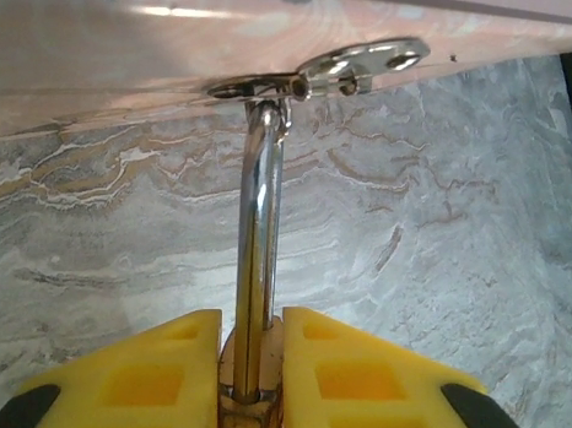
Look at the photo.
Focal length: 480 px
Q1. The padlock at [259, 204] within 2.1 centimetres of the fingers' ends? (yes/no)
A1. no

